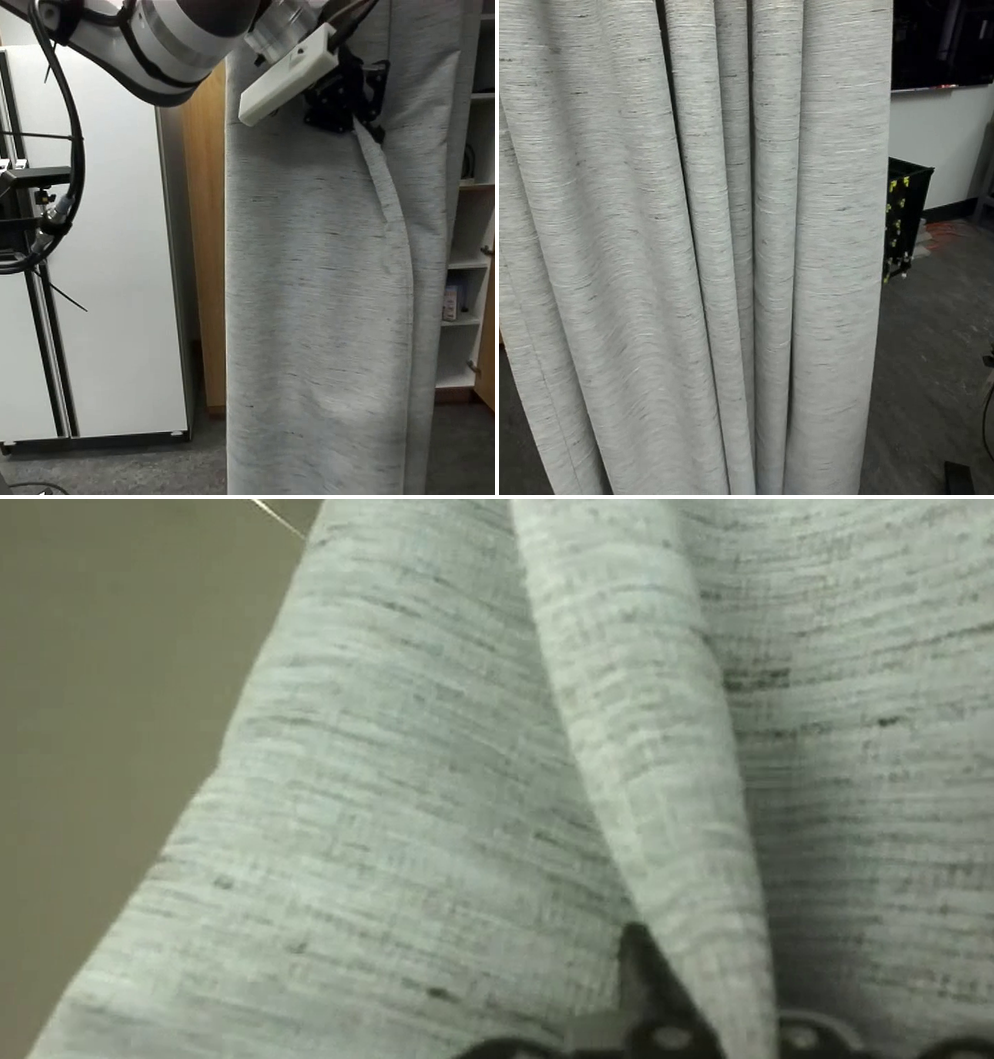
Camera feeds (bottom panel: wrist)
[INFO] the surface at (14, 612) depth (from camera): 155.8 cm
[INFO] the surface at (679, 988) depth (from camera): 14.1 cm
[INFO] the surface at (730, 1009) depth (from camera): 12.7 cm
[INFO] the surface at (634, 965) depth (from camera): 14.7 cm
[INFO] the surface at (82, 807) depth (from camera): 154.6 cm
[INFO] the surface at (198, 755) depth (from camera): 163.6 cm
